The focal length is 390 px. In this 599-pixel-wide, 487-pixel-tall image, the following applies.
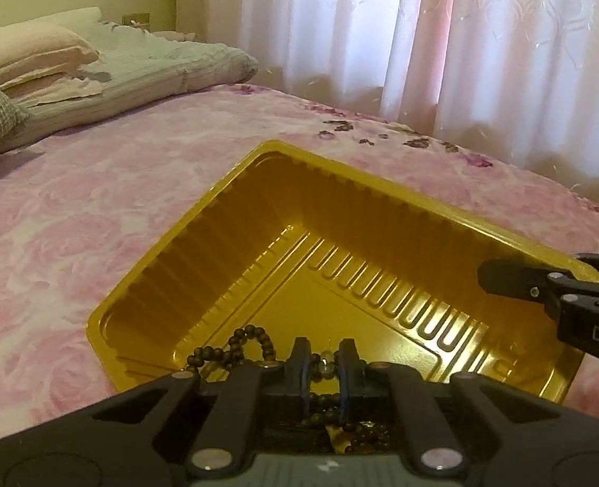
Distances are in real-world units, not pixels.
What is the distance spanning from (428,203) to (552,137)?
1.13 m

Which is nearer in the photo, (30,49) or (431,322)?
(431,322)

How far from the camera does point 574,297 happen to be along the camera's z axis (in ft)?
0.45

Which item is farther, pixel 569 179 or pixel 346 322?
pixel 569 179

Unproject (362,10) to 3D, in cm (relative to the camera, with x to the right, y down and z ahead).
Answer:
(21.8, -87.4, 127.0)

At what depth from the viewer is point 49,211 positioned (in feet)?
1.50

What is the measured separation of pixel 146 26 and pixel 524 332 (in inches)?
92.13

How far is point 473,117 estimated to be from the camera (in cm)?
118.4

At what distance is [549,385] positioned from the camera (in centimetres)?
14.0

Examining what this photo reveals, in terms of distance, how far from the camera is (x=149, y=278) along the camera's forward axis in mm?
276

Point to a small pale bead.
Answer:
(325, 367)

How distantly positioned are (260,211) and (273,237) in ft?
0.09

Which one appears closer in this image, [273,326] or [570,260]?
[570,260]

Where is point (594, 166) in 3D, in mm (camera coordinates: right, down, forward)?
(929, -252, 969)

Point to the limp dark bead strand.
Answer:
(233, 353)

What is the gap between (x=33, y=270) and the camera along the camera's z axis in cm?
35.9

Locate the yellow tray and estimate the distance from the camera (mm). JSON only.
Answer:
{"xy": [285, 255], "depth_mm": 322}

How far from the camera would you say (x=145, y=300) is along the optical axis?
27.8cm

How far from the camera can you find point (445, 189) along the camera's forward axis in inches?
21.43

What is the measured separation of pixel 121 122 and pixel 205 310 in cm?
63.7
